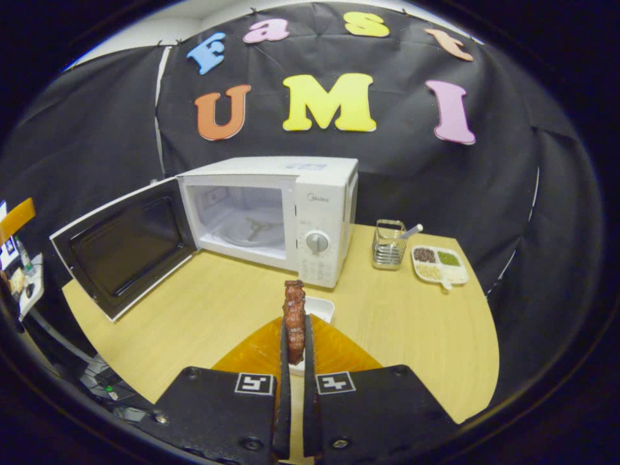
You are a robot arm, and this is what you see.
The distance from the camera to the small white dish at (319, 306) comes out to 352 mm.
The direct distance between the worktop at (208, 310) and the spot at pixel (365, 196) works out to 650 mm.
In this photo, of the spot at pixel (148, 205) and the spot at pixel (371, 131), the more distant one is the spot at pixel (371, 131).
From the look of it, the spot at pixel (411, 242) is 604 mm from the camera.
